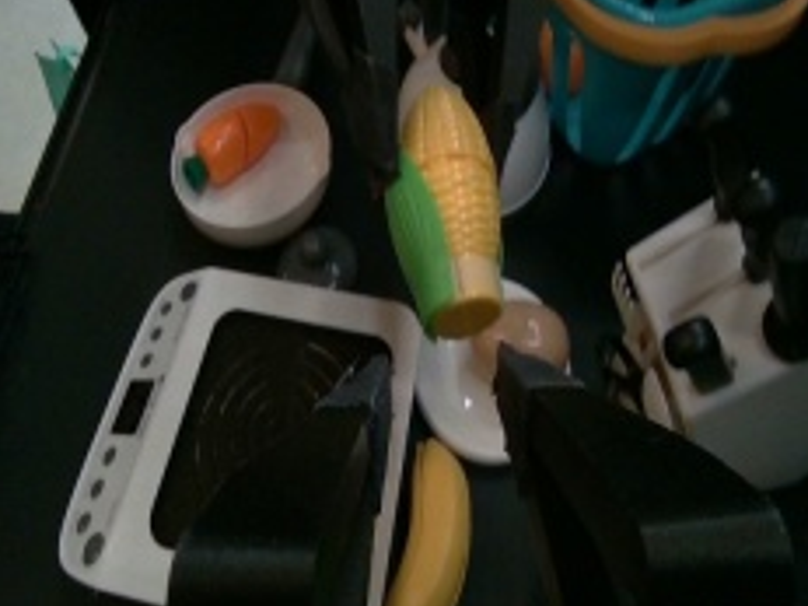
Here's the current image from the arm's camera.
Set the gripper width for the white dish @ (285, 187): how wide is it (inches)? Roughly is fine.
4
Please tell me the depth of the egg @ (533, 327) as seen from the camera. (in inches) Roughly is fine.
13
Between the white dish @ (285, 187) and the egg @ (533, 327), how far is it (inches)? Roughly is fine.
8
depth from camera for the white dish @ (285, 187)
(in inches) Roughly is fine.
16
